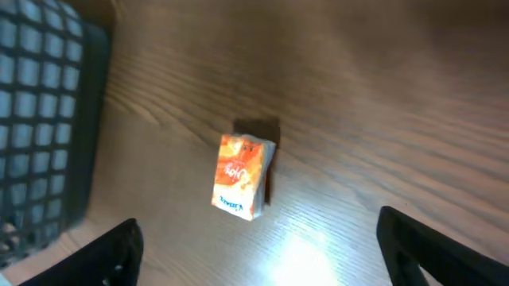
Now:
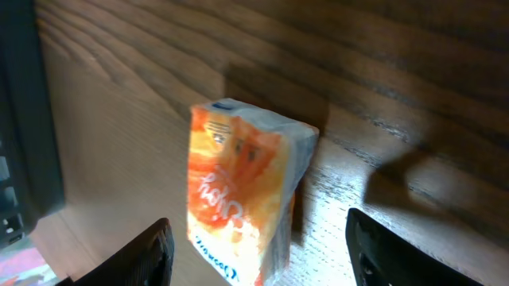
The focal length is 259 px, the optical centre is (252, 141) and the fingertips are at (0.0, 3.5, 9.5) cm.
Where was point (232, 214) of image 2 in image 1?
[242, 175]
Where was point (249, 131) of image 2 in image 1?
[249, 142]
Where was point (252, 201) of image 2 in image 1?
[250, 168]
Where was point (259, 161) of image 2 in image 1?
[254, 152]
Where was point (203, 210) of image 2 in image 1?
[226, 179]
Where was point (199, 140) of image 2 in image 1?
[224, 149]
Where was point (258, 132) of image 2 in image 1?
[252, 142]
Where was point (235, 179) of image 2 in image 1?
[243, 160]
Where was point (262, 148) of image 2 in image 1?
[254, 147]
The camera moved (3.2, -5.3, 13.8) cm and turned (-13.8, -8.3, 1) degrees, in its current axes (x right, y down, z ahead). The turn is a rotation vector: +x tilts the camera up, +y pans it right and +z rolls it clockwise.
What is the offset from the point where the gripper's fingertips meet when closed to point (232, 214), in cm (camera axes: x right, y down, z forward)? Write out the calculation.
In image 1: (242, 175)
Lens distortion: small
Corrected for the turn = (242, 175) rotated by (13.8, 8.3, -1) degrees = (280, 112)
Disparity in y = 112 - 214 = -102 px
Pixels from centre = 112 - 141 = -29 px
Depth = (focal length × move down - pixels from centre × move ahead) / disparity = (259 × (-5.3) - (-29) × 13.8) / (-102) = (-1372.7 - (-400.2)) / (-102) = -972.5 / (-102) = 9.5 cm
Right of the camera = (x - centre x) × depth / focal length = (232 - 252) × 9.5 / 259 = -0.7 cm
Down from the camera = (y - centre y) × depth / focal length = (214 - 141) × 9.5 / 259 = 2.7 cm
Offset = (right, down, depth) - fingertips = (-0.7, 2.7, 9.5) - (0.0, 3.5, 9.5) = (-0.7, -0.8, 0.0) cm
Would closing now pinch that exact spot? yes
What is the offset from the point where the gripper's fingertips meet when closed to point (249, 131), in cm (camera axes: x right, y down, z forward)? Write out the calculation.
In image 1: (249, 142)
Lens distortion: small
Corrected for the turn = (249, 142) rotated by (13.8, 8.3, -1) degrees = (287, 78)
Disparity in y = 78 - 131 = -53 px
Pixels from centre = 78 - 141 = -63 px
Depth = (focal length × move down - pixels from centre × move ahead) / disparity = (259 × (-5.3) - (-63) × 13.8) / (-53) = (-1372.7 - (-869.4)) / (-53) = -503.3 / (-53) = 9.5 cm
Right of the camera = (x - centre x) × depth / focal length = (249 - 252) × 9.5 / 259 = -0.1 cm
Down from the camera = (y - centre y) × depth / focal length = (131 - 141) × 9.5 / 259 = -0.4 cm
Offset = (right, down, depth) - fingertips = (-0.1, -0.4, 9.5) - (0.0, 3.5, 9.5) = (-0.1, -3.9, 0.0) cm
Would closing now pinch that exact spot? no
